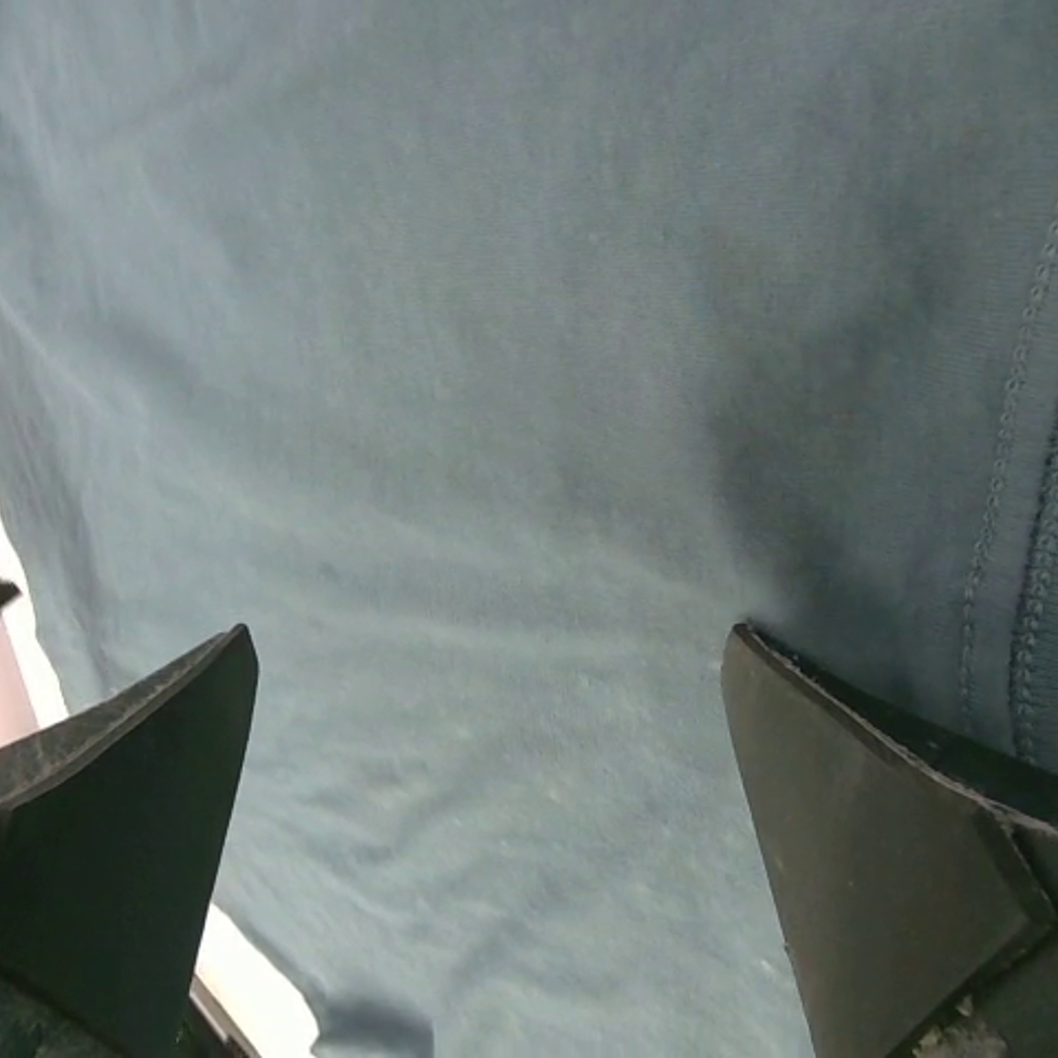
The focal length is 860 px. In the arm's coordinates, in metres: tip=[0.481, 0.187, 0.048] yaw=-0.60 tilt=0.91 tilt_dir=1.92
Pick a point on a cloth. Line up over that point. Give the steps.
Cloth: at (488, 351)
Spot straight below the gripper: (613, 591)
Offset right in the picture: about -0.034 m
Offset up in the picture: about 0.044 m
Picture right, in the arm's axes = (cos(yaw), sin(yaw)) = (cos(-0.60), sin(-0.60)) = (0.825, -0.565)
Picture up, in the arm's axes = (-sin(yaw), cos(yaw)) = (0.565, 0.825)
Move = offset right * picture right + offset up * picture up = -0.034 * (0.825, -0.565) + 0.044 * (0.565, 0.825) = (-0.003, 0.056) m
New position = tip + move = (0.481, 0.187) + (-0.003, 0.056) = (0.478, 0.243) m
Distance to move = sqrt((-0.003)^2 + 0.056^2) = 0.056 m
Lined up before moving (within 0.02 m)? 0.056 >= 0.02, so no
